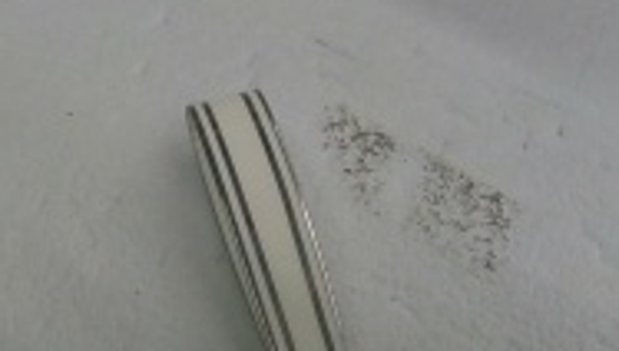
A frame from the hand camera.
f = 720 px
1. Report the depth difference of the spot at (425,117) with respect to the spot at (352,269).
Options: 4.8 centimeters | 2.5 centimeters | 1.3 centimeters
2.5 centimeters
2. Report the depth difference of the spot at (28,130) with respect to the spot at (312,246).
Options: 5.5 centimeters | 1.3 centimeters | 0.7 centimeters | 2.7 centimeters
2.7 centimeters
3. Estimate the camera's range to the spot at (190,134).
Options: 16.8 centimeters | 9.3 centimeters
16.8 centimeters
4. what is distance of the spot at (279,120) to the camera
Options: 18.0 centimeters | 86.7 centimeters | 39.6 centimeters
18.0 centimeters
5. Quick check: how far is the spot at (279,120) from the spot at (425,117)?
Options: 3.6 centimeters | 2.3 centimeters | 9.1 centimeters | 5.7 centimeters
3.6 centimeters
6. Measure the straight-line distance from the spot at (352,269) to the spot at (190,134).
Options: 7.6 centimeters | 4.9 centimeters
4.9 centimeters
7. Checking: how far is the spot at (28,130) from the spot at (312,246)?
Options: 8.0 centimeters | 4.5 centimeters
8.0 centimeters
